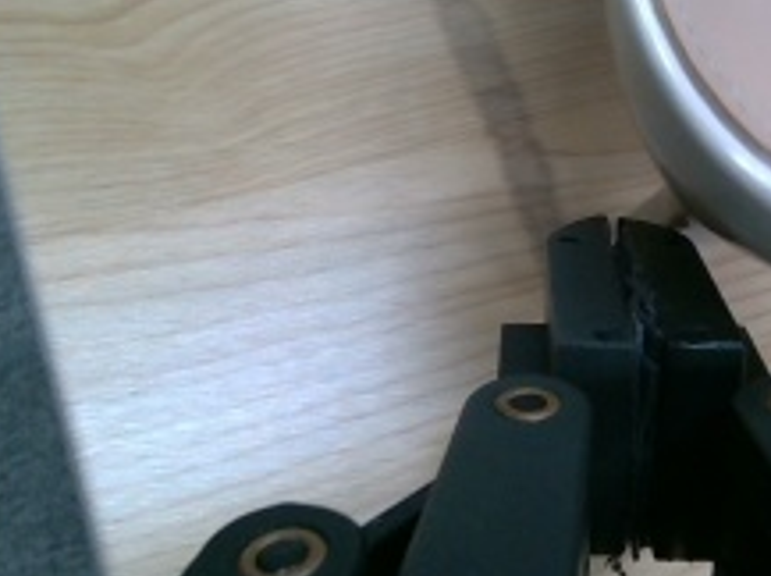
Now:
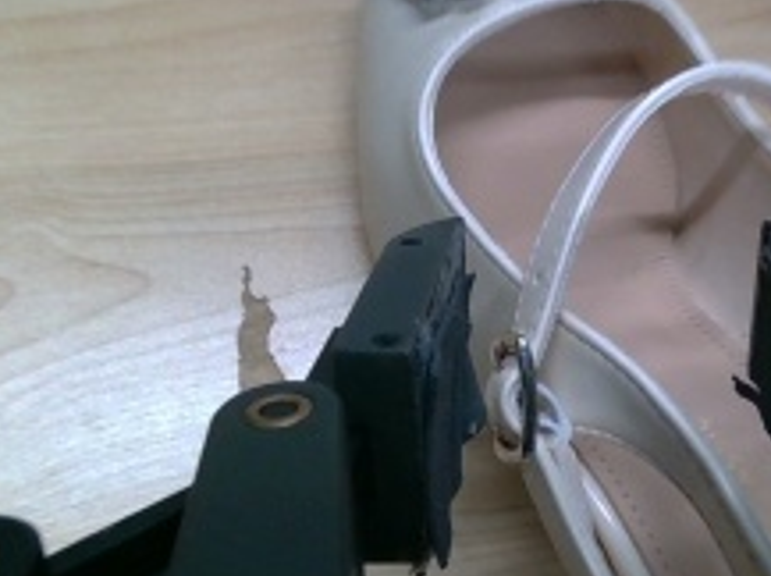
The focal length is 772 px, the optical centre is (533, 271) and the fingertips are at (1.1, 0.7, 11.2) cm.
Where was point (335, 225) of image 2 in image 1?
out of view
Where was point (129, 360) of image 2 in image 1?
out of view
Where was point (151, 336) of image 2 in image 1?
out of view
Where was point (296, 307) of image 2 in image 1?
out of view
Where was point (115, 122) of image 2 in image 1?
out of view
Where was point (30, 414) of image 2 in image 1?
[214, 52]
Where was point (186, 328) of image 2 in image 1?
out of view
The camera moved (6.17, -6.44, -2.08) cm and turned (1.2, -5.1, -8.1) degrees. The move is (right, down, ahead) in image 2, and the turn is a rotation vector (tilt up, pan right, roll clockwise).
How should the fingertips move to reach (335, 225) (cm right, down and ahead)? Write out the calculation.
Same point in image 1: out of view, so can't triangulate
Depth: about 17.1 cm
Right of the camera = (x - centre x) * depth / focal length = (335 - 533) * 17.1 / 772 = -4.4 cm
Down from the camera = (y - centre y) * depth / focal length = (225 - 271) * 17.1 / 772 = -1.0 cm
Offset = (right, down, depth) - fingertips = (-4.4, -1.0, 17.1) - (1.1, 0.7, 11.2) = (-5.5, -1.7, 5.9) cm
Between the fingers? no
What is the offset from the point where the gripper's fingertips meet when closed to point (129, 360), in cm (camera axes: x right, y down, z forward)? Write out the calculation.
Same point in image 1: out of view, so can't triangulate
Depth: about 15.2 cm
Right of the camera = (x - centre x) * depth / focal length = (129 - 533) * 15.2 / 772 = -8.0 cm
Down from the camera = (y - centre y) * depth / focal length = (360 - 271) * 15.2 / 772 = 1.8 cm
Offset = (right, down, depth) - fingertips = (-8.0, 1.8, 15.2) - (1.1, 0.7, 11.2) = (-9.1, 1.1, 4.0) cm
Between the fingers? no
